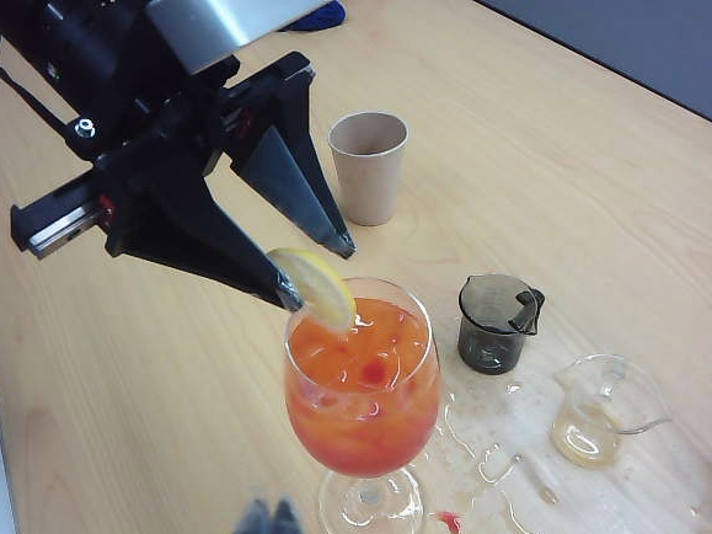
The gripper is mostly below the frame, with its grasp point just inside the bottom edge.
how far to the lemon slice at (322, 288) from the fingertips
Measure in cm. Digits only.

15.7

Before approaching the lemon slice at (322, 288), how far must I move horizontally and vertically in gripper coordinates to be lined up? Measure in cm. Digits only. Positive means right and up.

0.5, -4.6

